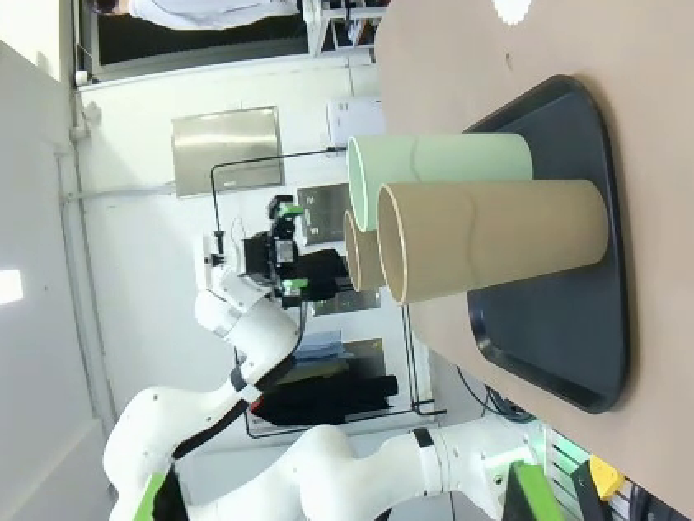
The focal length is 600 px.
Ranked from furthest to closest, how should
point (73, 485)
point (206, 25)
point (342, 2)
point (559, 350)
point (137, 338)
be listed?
point (137, 338) > point (73, 485) > point (342, 2) > point (206, 25) > point (559, 350)

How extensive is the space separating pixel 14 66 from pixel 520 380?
12.615ft

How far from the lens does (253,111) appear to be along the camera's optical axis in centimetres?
441.2

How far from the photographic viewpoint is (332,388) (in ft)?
13.374

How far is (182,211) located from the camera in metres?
4.349

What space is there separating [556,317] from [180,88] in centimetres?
437.7

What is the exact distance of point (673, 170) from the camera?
32.6cm

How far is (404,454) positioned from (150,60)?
4.270 m

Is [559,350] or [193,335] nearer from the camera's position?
[559,350]

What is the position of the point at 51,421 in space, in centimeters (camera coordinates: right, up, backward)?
(-182.6, -96.4, -328.5)

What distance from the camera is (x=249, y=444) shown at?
429.6 centimetres

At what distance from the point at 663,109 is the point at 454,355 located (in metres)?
0.578

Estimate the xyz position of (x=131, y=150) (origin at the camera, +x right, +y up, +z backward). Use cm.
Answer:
(-164.6, 86.0, -433.7)

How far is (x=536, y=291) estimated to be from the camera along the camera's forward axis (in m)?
0.535

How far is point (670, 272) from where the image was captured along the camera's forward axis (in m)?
0.340

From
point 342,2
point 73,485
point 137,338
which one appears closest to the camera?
point 342,2

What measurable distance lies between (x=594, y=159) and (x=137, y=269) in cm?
428.9

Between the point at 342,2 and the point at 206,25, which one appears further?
the point at 342,2

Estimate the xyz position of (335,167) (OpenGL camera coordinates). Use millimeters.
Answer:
(-85, 699, -4442)

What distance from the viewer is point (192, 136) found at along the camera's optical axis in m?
4.369

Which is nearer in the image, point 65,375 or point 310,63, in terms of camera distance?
point 65,375

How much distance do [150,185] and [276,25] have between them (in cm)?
158.3

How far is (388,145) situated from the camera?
0.502m
